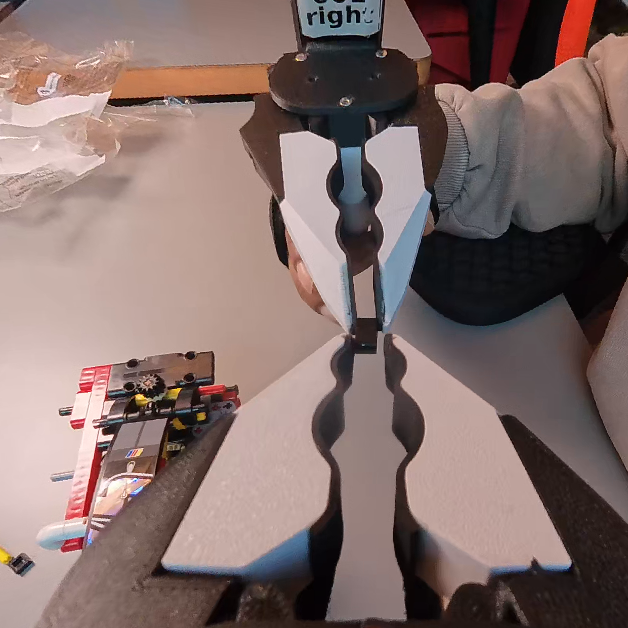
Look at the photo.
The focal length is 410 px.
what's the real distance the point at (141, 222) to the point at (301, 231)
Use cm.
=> 30.5 centimeters
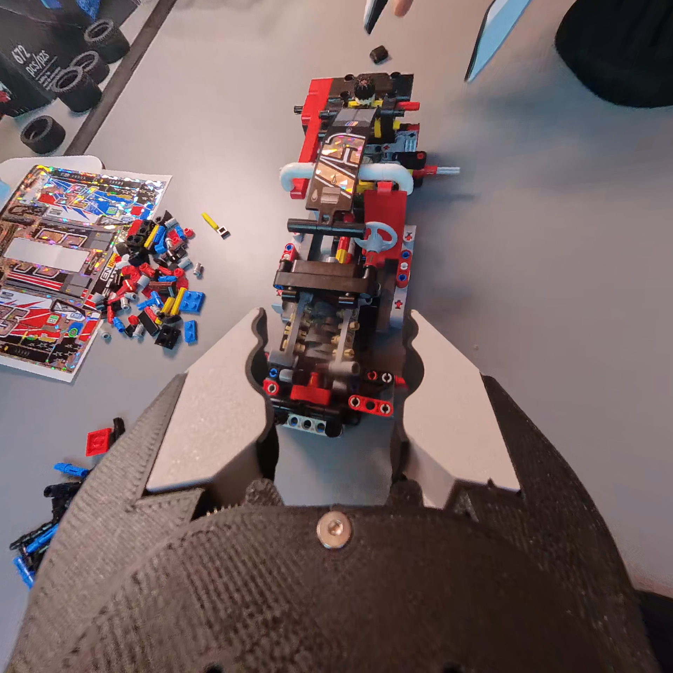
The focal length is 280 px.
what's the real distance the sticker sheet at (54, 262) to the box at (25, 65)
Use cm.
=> 27.0 centimeters
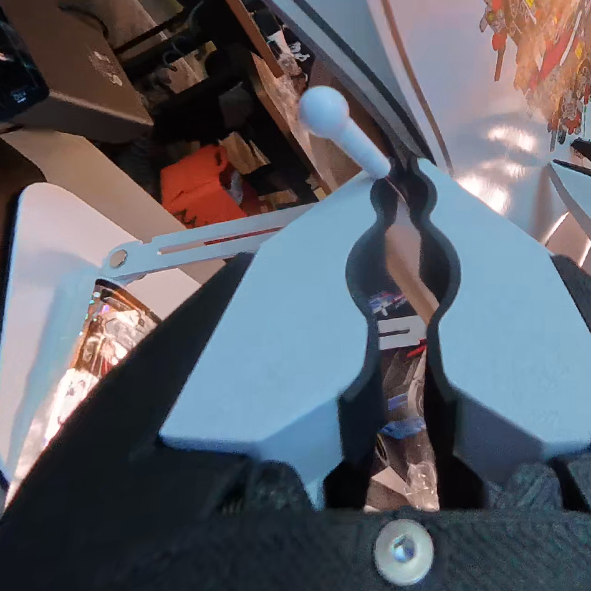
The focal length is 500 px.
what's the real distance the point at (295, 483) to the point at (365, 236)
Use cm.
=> 5.0 centimeters
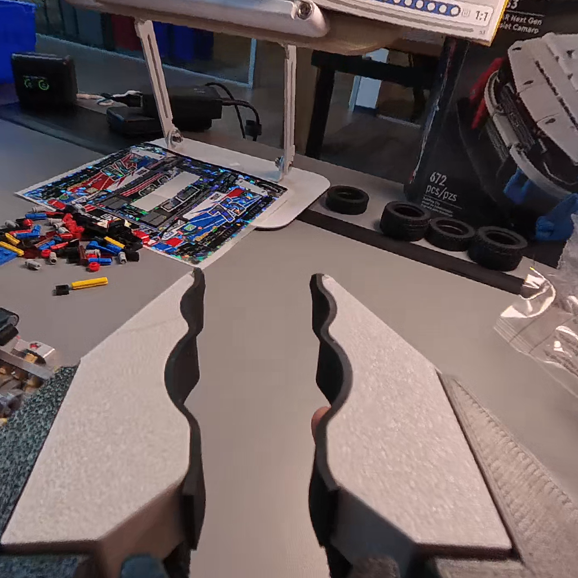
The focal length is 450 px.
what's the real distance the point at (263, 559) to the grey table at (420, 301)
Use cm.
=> 22.7 centimeters
